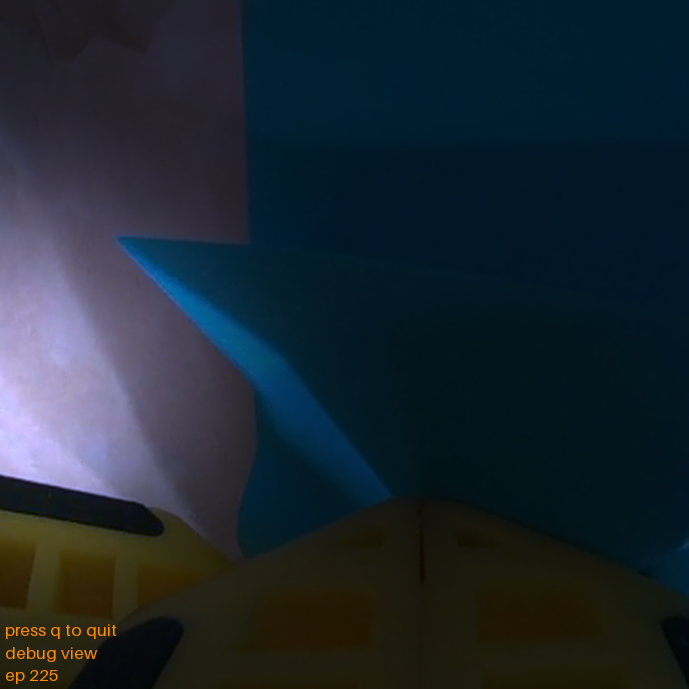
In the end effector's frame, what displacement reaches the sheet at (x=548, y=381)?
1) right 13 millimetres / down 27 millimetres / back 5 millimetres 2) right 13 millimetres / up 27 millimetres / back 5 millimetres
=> 2
